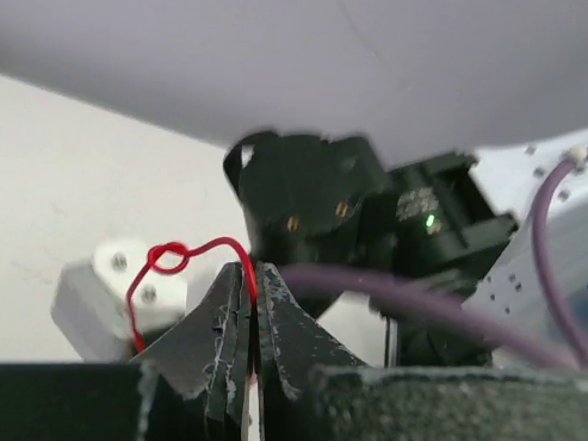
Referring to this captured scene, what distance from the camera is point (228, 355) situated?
0.268ft

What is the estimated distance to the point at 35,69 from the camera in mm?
748

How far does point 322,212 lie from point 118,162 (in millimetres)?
537

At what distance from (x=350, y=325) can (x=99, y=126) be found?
44.3 centimetres

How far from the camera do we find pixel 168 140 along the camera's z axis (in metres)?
0.748

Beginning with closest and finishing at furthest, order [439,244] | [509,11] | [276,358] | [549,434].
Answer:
[549,434] < [276,358] < [439,244] < [509,11]

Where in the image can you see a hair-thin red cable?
(166, 260)

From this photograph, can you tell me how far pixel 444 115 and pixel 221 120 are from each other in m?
0.325

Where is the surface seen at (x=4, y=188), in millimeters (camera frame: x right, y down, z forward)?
(-361, -39, 618)

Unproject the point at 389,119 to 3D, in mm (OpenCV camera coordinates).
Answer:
(135, -144, 749)

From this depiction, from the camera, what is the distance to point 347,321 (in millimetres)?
667

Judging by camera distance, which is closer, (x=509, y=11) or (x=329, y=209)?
(x=329, y=209)

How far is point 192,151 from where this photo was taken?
2.454 feet

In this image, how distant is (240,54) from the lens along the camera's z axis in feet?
2.268

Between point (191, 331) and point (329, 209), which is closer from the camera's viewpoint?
point (191, 331)

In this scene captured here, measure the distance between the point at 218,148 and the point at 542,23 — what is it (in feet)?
1.473

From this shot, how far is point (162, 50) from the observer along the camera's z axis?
699mm

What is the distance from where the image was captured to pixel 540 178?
0.284 meters
